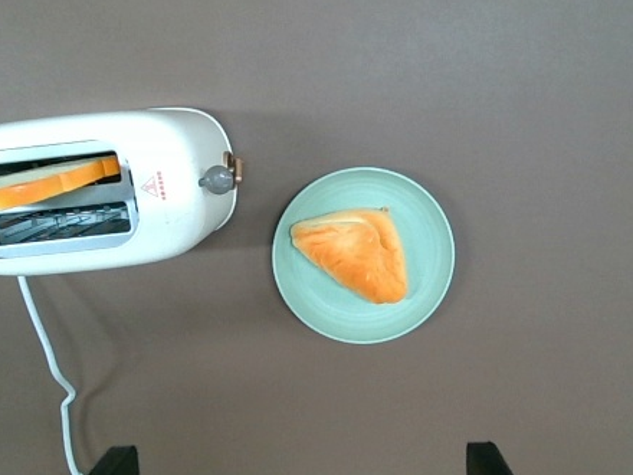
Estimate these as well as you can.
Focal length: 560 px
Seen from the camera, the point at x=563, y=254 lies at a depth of 616 mm.
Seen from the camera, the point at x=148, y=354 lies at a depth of 669 mm.
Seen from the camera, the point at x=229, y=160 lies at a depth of 571 mm.
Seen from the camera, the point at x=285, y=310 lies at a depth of 648 mm.
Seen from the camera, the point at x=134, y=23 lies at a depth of 589 mm.
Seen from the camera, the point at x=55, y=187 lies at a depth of 410 mm.
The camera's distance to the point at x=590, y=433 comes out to 662 mm.
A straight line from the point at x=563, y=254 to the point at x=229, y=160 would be 384 mm long.
